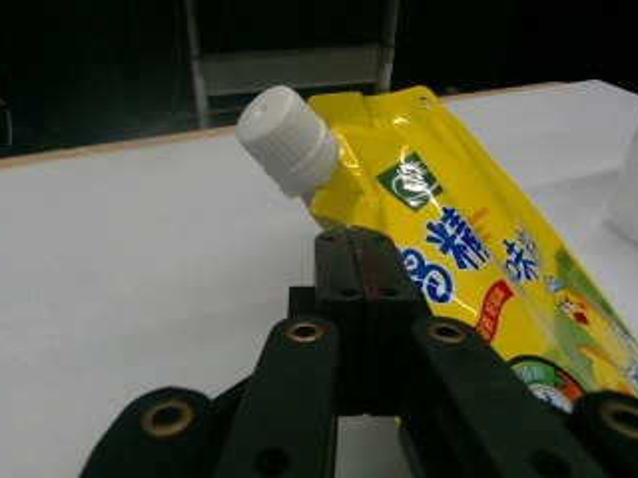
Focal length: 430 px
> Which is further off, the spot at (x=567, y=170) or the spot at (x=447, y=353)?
spot at (x=567, y=170)
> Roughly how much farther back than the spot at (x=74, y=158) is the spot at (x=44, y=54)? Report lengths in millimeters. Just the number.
1089
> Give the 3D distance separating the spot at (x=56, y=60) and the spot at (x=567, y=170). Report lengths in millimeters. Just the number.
1655
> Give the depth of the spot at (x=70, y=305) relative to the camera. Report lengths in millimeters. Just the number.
239
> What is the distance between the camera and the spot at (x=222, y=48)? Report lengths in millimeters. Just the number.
1541
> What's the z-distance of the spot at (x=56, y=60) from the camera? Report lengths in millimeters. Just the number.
1459
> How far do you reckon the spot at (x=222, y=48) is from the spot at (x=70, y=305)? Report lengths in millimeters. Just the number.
1503
